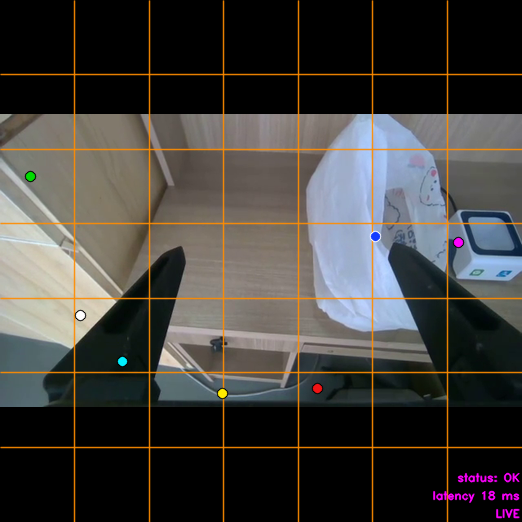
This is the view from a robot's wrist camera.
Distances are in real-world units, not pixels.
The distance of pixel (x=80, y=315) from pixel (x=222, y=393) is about 0.595m.
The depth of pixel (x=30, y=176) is 0.321m.
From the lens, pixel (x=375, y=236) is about 0.326m away.
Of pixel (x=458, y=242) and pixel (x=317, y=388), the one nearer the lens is pixel (x=458, y=242).
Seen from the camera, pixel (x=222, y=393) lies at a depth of 1.026m.
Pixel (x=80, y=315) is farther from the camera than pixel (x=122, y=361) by 0.574m.
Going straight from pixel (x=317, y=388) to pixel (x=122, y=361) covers 1.081m.
